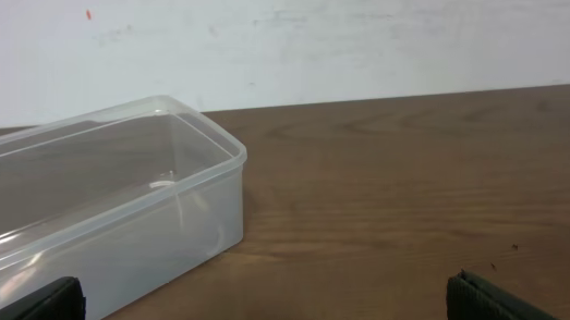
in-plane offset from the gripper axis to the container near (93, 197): Left: 204 mm, down: 133 mm.
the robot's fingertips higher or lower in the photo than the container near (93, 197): Lower.
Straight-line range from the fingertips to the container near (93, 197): 361 mm.
